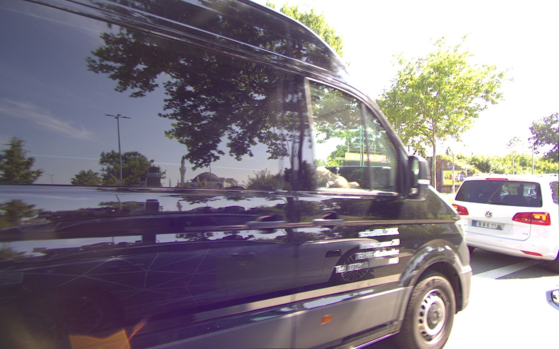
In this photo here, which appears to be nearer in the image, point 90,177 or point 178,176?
point 90,177

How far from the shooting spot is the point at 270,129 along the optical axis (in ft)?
5.46

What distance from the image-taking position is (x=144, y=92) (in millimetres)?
1285

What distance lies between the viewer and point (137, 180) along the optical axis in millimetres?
1292

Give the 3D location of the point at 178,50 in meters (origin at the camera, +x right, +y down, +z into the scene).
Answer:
(-0.48, -0.57, 1.34)

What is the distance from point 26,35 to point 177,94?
60 cm

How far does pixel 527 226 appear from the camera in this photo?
4.74 meters

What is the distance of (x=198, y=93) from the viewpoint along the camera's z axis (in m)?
1.42

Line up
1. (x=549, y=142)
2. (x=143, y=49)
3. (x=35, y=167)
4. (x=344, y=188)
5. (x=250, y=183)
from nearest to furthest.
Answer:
(x=35, y=167) → (x=143, y=49) → (x=250, y=183) → (x=344, y=188) → (x=549, y=142)

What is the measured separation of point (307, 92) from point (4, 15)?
5.17ft

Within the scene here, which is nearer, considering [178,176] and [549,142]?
[178,176]

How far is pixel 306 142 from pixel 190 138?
2.27 ft

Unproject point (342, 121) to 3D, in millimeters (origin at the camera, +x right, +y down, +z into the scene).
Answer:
(568, -492, 2674)

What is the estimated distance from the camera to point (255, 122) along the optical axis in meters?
1.71

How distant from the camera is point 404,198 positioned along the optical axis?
213cm

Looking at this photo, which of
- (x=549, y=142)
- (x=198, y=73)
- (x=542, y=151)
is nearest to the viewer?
(x=198, y=73)

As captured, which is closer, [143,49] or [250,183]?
[143,49]

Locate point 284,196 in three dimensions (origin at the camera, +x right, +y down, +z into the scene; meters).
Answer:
(0.01, 0.11, 1.69)

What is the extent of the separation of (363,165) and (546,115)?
8802 centimetres

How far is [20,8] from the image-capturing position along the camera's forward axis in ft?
3.59

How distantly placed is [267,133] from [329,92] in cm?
69

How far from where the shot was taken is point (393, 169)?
2.29m

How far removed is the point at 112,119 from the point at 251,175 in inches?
27.6
